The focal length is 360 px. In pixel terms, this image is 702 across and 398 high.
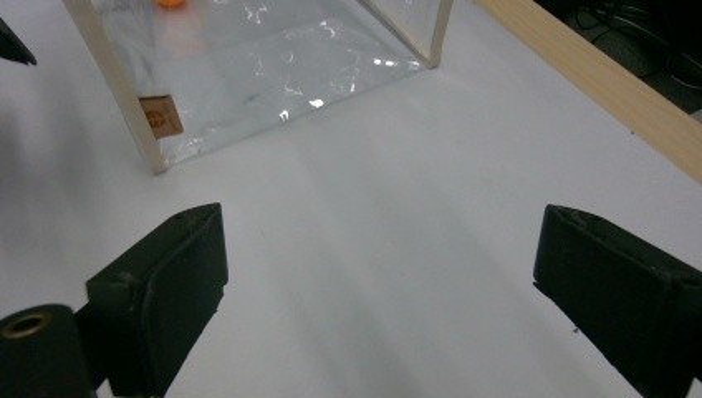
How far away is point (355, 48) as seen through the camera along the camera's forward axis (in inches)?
12.92

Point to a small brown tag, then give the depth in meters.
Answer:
(159, 116), 0.219 meters

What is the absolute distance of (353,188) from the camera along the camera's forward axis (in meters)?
0.254

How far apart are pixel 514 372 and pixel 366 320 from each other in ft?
0.284

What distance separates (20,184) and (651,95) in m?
0.535

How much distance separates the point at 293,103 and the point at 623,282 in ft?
0.850

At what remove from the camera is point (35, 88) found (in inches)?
11.04

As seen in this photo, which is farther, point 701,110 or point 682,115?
point 701,110

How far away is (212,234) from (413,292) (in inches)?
6.33

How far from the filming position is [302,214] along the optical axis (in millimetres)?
241

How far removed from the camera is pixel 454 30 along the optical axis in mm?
351

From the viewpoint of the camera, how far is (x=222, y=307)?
0.682 feet

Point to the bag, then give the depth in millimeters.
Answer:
[274, 67], 310 millimeters

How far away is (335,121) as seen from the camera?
0.927ft

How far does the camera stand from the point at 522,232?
244 mm

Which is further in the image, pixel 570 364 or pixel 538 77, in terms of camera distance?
pixel 538 77

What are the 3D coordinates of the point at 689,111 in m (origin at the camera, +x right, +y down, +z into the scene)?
(1.158, -0.295, 1.222)

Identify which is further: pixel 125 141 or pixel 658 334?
pixel 125 141

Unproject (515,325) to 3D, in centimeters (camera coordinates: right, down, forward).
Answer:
(9.8, 7.6, 21.3)
